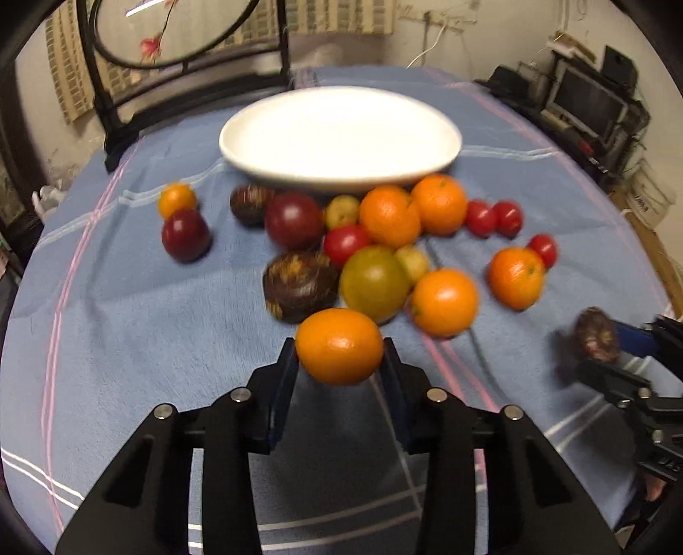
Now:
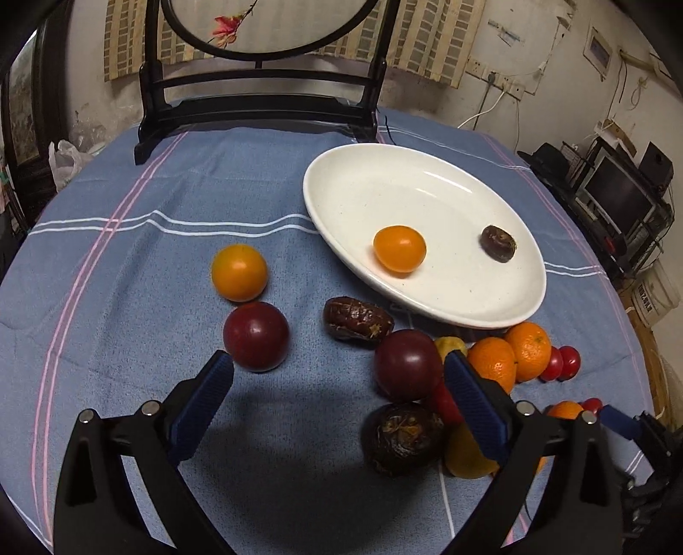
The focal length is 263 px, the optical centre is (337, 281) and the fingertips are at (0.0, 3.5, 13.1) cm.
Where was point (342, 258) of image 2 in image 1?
[250, 173]
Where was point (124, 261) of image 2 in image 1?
[105, 230]
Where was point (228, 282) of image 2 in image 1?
[166, 209]
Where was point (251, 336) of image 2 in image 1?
[176, 233]
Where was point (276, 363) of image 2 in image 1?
[201, 251]
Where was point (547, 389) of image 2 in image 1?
[490, 247]
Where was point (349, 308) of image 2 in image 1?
[244, 193]
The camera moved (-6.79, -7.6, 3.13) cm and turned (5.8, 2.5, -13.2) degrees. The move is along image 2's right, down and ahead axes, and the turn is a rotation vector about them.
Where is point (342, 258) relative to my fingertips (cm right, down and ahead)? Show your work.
Same point in image 1: (250, 173)
Lens distortion: too large to triangulate
Estimated depth ≈ 16.2 cm
Right of the camera = (x - centre x) * depth / focal length = (342 - 337) * 16.2 / 263 = 0.3 cm
Down from the camera = (y - centre y) * depth / focal length = (258 - 281) * 16.2 / 263 = -1.4 cm
Offset = (right, down, depth) - fingertips = (0.3, -1.4, 16.2) - (0.0, 3.5, 13.1) = (0.3, -4.9, 3.1) cm
Between the fingers? no
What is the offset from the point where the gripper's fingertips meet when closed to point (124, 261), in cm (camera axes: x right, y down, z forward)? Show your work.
Same point in image 1: (105, 230)
Lens distortion: too large to triangulate
Estimated depth ≈ 16.3 cm
Right of the camera ≈ -17.6 cm
Down from the camera ≈ -1.6 cm
Offset = (right, down, depth) - fingertips = (-17.6, -1.6, 16.3) - (0.0, 3.5, 13.1) = (-17.6, -5.1, 3.2) cm
Between the fingers? no
